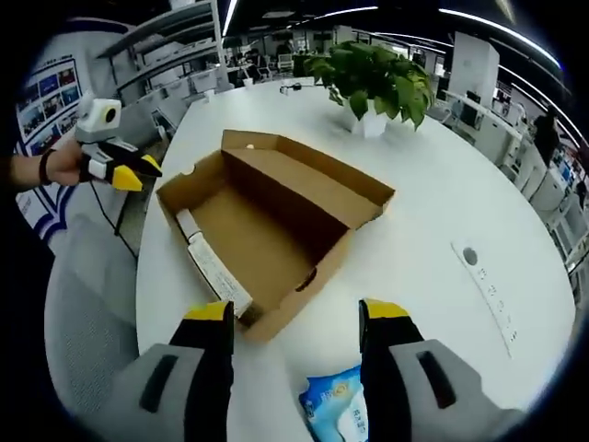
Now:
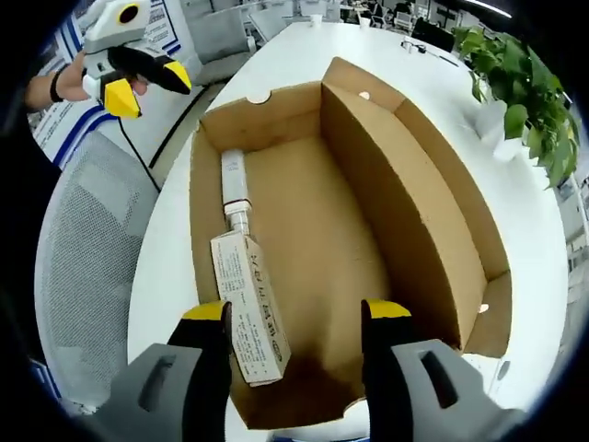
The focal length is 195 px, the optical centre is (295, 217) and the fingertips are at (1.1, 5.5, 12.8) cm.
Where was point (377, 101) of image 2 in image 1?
[260, 147]
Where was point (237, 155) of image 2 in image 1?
[186, 213]
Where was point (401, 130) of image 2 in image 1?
[283, 158]
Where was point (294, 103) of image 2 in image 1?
[210, 167]
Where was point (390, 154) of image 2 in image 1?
[279, 177]
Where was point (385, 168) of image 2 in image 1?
[280, 188]
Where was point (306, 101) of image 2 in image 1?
[217, 164]
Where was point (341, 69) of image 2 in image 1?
[230, 136]
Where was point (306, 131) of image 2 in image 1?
[221, 183]
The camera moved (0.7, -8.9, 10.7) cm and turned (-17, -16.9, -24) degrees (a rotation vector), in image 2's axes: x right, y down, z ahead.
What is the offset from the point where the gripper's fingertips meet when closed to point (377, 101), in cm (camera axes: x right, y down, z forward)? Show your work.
Same point in image 1: (260, 147)
Lens distortion: too large to triangulate
Depth by eye ~ 22.8 cm
Right of the camera ~ 12.0 cm
Down from the camera ~ -16.8 cm
From the fingertips = (right, down, depth) - fingertips = (12.0, -16.8, 22.8) - (1.1, 5.5, 12.8) = (10.9, -22.3, 10.0) cm
Between the fingers? no
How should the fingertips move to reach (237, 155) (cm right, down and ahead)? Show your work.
Same point in image 1: (186, 213)
Lens distortion: too large to triangulate
Depth by eye ~ 22.5 cm
Right of the camera ~ -7.1 cm
Down from the camera ~ -7.7 cm
From the fingertips = (right, down, depth) - fingertips = (-7.1, -7.7, 22.5) - (1.1, 5.5, 12.8) = (-8.2, -13.2, 9.7) cm
Between the fingers? no
